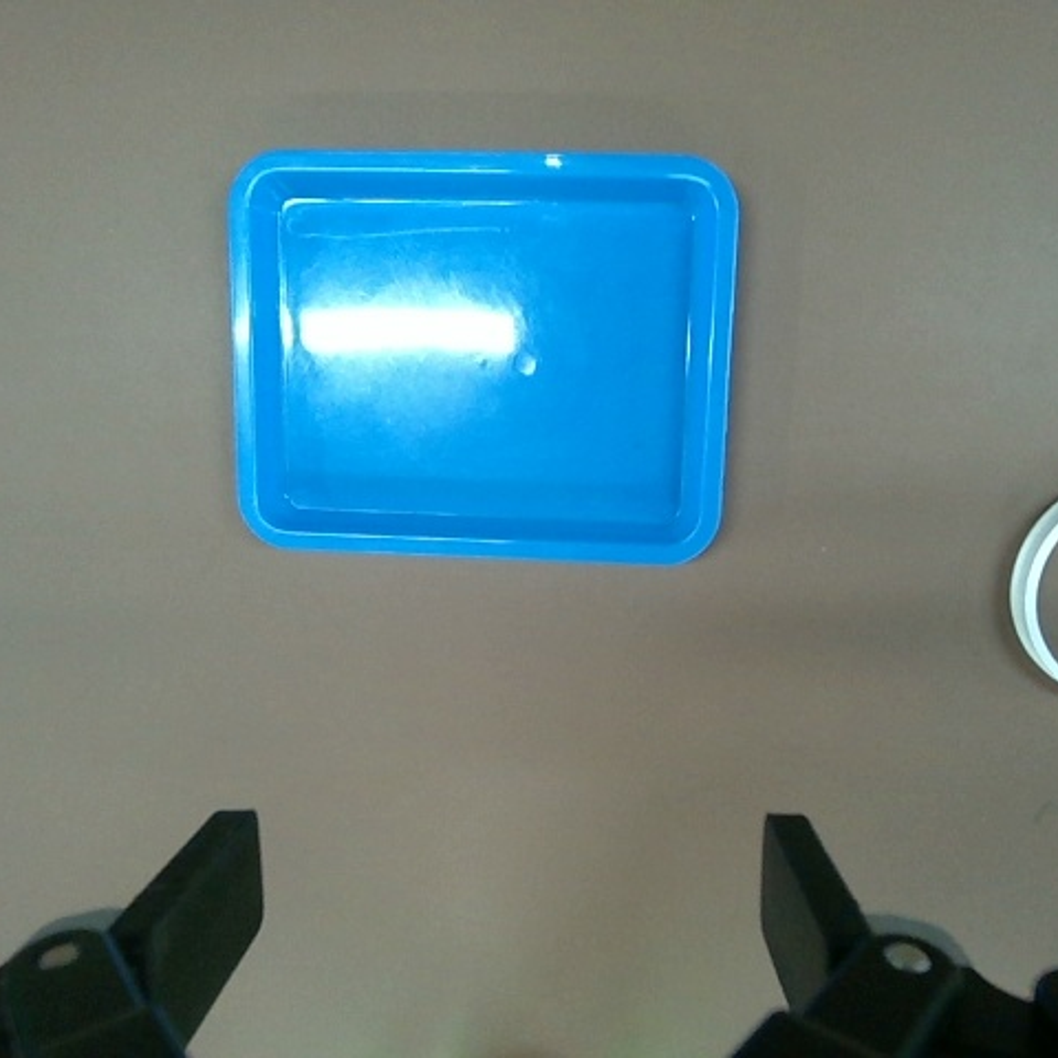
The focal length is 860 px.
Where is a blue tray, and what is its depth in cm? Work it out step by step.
Pixel: (265, 355)
Edge pixels: (233, 351), (729, 361)
Size in pixels = √((729 − 233)² + (361 − 351)²) = 496 px
Physical size ≈ 33.3 cm
Distance from the camera = focal length × physical size / size in pixels = 860 × 33.3 / 496 = 57.7 cm
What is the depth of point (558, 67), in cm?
55.7
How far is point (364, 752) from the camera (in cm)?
64.6
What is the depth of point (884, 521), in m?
0.596
